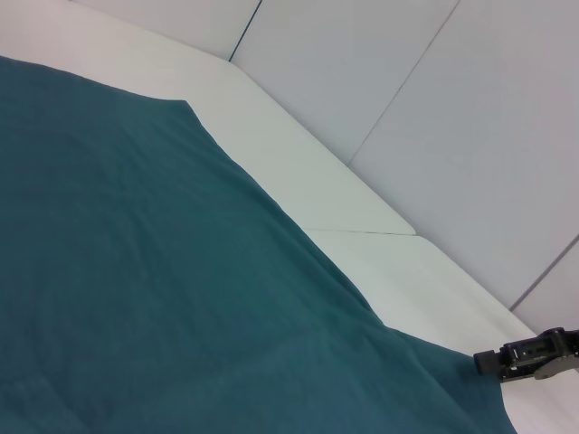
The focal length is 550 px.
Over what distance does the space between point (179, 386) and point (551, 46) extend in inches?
29.03

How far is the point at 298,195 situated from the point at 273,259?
215mm

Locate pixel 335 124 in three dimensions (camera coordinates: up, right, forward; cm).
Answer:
(18.3, 9.8, 104.4)

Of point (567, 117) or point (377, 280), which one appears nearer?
point (377, 280)

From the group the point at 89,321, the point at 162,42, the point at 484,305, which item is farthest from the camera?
the point at 162,42

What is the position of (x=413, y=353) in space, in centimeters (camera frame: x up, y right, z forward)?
(-12.8, 12.6, 53.4)

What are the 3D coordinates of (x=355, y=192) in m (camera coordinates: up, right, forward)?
(0.047, 0.118, 0.909)

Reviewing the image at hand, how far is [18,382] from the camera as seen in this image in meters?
0.284

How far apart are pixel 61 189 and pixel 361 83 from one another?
0.681 meters

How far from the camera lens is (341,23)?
1029mm

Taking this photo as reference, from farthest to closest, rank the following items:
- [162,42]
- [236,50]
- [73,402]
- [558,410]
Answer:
[236,50] > [162,42] > [558,410] > [73,402]

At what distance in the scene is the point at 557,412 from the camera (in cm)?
62.4

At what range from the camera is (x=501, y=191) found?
33.46 inches

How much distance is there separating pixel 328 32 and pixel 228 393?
2.759 ft

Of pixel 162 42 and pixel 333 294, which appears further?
pixel 162 42

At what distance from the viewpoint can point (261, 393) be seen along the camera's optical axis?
1.240ft

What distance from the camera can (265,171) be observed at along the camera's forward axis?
753mm

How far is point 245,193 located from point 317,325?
0.211 metres

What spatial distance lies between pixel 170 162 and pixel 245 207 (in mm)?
96

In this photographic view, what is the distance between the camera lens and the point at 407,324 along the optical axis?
0.601m

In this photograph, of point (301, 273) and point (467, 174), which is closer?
point (301, 273)

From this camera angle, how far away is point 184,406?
13.03 inches

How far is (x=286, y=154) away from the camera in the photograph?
34.37 inches
